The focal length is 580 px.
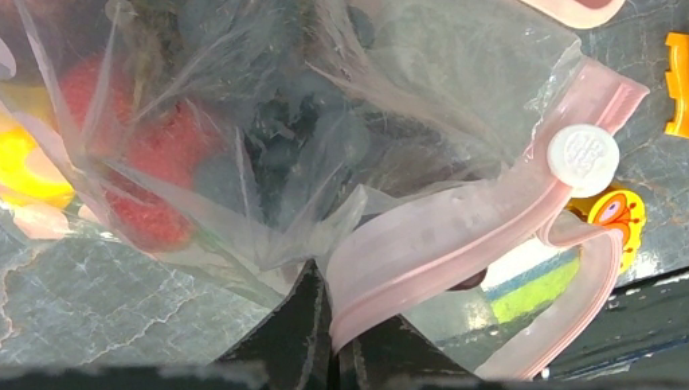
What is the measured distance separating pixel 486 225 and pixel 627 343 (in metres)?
0.40

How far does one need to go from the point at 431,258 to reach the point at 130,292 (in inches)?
12.22

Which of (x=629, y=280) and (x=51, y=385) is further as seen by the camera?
(x=629, y=280)

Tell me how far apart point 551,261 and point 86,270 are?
0.962 ft

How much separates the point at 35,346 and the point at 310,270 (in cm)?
32.6

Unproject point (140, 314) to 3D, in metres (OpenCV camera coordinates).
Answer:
(-0.133, 0.077, 0.378)

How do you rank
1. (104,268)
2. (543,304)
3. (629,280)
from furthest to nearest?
(629,280) → (543,304) → (104,268)

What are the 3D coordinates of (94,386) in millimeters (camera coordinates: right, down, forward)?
(-14, 11, 33)

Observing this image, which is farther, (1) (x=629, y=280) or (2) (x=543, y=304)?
(1) (x=629, y=280)

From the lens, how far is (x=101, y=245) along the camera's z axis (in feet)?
1.17

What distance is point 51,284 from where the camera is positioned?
1.186ft

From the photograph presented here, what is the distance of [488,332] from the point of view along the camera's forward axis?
0.41 meters

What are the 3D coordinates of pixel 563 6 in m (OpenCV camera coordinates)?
(0.098, -0.085, 0.259)

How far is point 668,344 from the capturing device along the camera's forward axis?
0.45m

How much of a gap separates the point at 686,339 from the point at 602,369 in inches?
2.81

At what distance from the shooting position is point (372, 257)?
0.355 ft

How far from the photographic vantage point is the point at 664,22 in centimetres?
35.5

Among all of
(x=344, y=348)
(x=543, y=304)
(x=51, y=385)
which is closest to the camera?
(x=51, y=385)

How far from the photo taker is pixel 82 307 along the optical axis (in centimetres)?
37.0

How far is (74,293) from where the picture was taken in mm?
366

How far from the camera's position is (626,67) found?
362 mm

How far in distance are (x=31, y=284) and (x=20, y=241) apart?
0.098 feet

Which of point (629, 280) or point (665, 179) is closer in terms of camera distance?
point (665, 179)
